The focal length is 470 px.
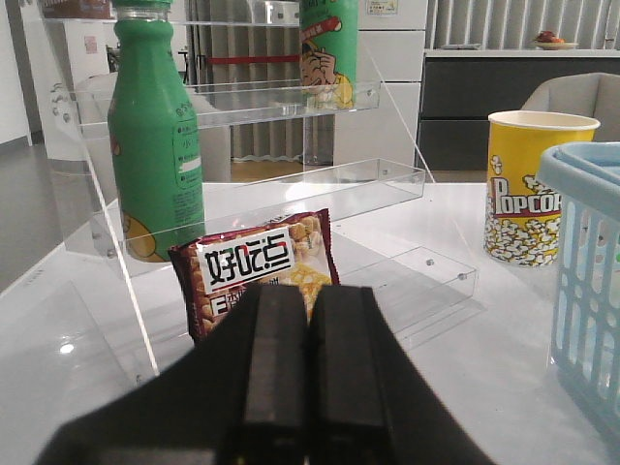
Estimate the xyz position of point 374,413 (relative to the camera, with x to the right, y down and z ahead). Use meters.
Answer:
(0.010, 0.030, 0.072)

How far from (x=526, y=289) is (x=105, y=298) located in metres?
0.470

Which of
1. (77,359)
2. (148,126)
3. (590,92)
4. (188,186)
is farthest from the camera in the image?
(590,92)

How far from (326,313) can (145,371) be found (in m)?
0.360

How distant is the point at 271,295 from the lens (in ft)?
0.352

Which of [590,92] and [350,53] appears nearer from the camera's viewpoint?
[350,53]

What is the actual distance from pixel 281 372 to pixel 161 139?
0.970ft

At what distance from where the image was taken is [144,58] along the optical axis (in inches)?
13.32

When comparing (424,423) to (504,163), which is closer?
(424,423)

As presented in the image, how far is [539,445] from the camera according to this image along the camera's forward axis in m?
0.335

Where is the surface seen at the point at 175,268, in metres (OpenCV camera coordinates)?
(-0.098, 0.042, 0.347)

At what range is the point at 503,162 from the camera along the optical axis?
56.3 centimetres

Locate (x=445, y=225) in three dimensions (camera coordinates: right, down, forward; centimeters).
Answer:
(20.7, 2.2, 73.2)

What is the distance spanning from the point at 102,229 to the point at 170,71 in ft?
0.430

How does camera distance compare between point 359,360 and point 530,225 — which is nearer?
point 359,360

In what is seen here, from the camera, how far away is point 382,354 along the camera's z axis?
87mm

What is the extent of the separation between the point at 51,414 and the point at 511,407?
1.148ft

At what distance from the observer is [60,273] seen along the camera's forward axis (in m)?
0.578

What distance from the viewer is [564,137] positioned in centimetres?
51.9

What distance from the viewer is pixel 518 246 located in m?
0.586

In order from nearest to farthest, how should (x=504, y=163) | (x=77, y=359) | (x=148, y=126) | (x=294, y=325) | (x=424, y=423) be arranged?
(x=424, y=423)
(x=294, y=325)
(x=148, y=126)
(x=77, y=359)
(x=504, y=163)

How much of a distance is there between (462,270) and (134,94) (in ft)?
1.389

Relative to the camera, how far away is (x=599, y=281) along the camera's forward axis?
0.327 meters
